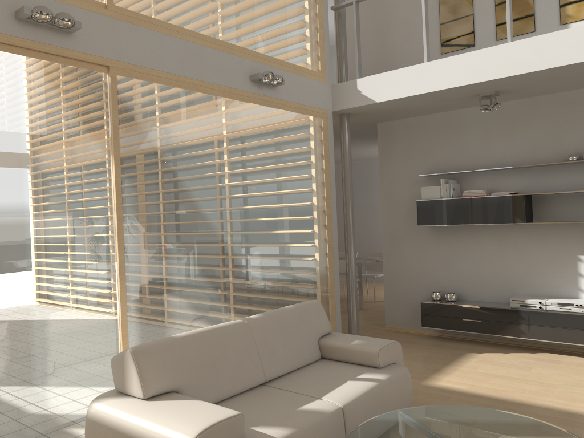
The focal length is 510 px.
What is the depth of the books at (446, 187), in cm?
591.3
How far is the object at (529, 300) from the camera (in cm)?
536.4
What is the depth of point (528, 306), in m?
5.340
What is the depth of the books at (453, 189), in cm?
585.6
